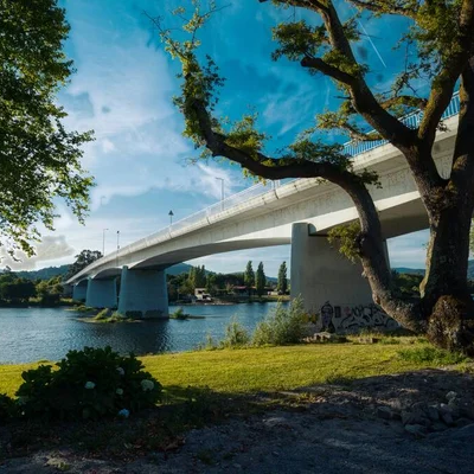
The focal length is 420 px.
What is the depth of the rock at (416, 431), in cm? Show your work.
Opposite edges: (404, 428), (426, 431)
Real span ≈ 23.4 cm
Span in pixels = √((426 − 404)² + (431 − 428)²) = 22 px
Depth = focal length × real span / span in pixels = 420 × 23.4 / 22 = 446.7 cm
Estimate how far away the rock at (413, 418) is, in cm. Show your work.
Opposite edges: (401, 417), (423, 416)
Real span ≈ 25.3 cm
Span in pixels = √((423 − 401)² + (417 − 416)²) = 22 px
Depth = focal length × real span / span in pixels = 420 × 25.3 / 22 = 483.0 cm
